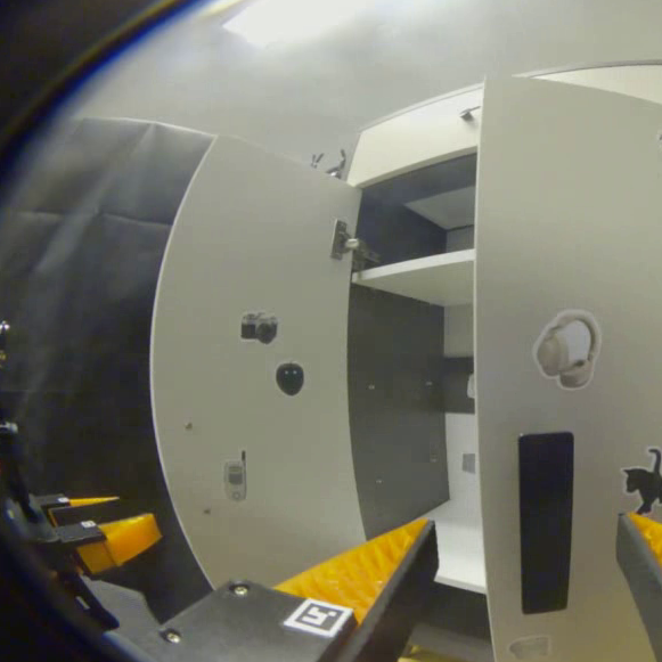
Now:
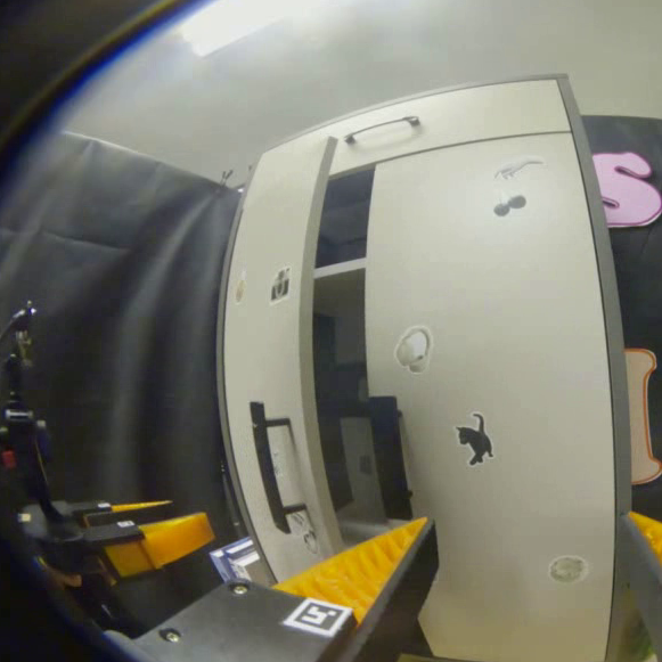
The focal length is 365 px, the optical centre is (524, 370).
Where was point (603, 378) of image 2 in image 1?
out of view
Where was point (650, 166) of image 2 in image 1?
out of view
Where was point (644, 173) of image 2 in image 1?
out of view
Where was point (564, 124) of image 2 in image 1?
out of view
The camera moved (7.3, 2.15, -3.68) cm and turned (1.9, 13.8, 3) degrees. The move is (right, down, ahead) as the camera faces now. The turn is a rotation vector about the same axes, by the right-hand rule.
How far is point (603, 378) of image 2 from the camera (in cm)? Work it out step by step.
Match in image 1: out of view, so can't triangulate
Depth by eye ≈ 35.2 cm
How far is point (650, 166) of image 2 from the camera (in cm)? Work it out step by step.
Match in image 1: out of view, so can't triangulate
Depth by eye ≈ 69.9 cm
